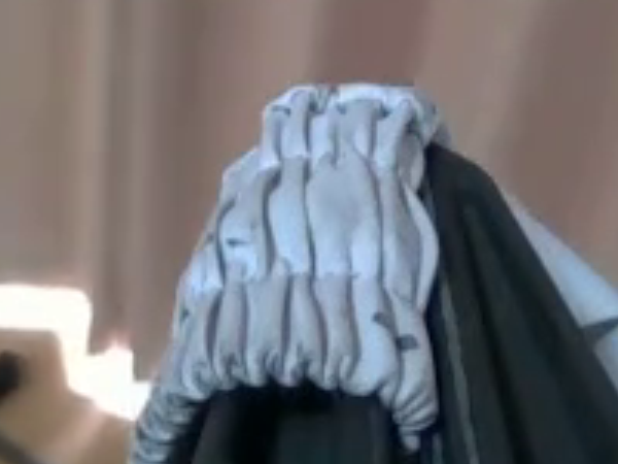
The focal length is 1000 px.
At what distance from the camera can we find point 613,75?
790 mm

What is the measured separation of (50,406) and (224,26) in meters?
0.520

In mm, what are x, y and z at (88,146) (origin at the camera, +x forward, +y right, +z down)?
(1098, -242, -92)

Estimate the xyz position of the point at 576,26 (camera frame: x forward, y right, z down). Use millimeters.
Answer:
(784, 208, -160)

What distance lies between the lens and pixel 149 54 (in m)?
0.998

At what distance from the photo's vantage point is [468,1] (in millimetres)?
811

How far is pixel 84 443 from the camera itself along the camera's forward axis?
115.2 cm

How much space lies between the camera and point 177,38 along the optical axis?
3.193 feet

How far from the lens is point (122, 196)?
3.663ft

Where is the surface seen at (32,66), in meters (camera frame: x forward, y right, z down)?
(1.072, -0.296, -0.176)

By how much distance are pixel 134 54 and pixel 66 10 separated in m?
0.083

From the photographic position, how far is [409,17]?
0.845 m

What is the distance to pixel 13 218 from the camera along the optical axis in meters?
1.221

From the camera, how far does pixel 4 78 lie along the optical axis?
1103 millimetres
